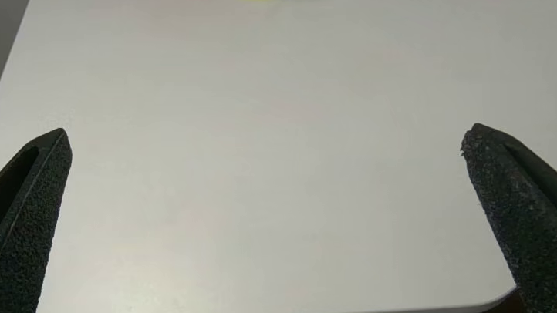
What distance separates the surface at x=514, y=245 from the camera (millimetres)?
105 millimetres

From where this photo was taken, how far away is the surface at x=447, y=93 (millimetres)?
426 millimetres

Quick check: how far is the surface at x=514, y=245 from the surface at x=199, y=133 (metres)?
0.336 metres

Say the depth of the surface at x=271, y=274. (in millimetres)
345 millimetres

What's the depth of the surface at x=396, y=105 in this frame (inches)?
16.6 inches

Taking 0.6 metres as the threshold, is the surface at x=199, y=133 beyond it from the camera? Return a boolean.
false

